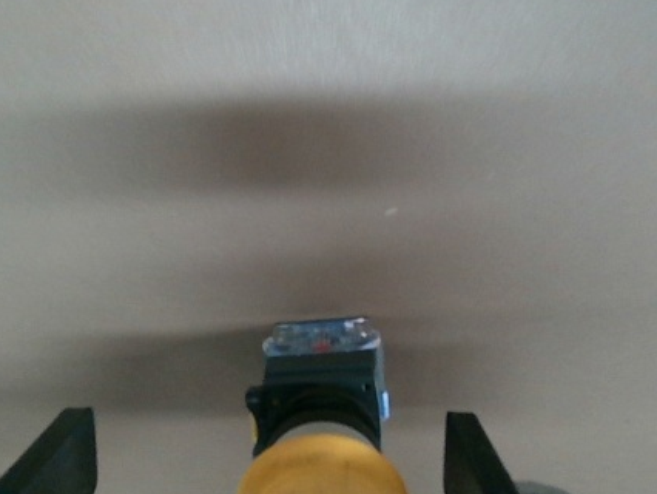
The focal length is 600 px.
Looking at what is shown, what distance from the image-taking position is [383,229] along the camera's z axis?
192 mm

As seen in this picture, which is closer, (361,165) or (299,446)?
(299,446)

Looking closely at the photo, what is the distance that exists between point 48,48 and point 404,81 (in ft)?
0.359

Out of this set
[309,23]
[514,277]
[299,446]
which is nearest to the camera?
[299,446]

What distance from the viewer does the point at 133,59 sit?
178 mm

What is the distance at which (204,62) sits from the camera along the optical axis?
0.584ft

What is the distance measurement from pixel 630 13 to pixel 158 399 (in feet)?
0.639

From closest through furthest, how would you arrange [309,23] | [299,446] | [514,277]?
[299,446], [309,23], [514,277]

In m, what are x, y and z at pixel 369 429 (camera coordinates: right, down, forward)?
(0.010, 0.047, 0.156)

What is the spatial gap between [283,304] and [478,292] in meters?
0.064

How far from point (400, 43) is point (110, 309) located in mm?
127

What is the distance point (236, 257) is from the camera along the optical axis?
7.63 inches

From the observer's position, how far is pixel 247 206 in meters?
0.190

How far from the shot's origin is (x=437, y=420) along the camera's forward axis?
209 mm

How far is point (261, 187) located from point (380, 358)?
0.217 ft

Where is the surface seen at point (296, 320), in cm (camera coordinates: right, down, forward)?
(-1.1, 2.4, 20.0)

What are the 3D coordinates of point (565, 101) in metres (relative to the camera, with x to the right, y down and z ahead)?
(0.072, -0.045, 0.181)

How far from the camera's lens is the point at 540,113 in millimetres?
182

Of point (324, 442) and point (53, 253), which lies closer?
point (324, 442)

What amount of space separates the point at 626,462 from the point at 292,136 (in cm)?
16.1

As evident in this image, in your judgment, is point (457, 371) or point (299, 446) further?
point (457, 371)

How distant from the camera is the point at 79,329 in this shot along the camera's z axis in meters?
0.200

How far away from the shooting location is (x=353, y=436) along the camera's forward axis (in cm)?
13.9
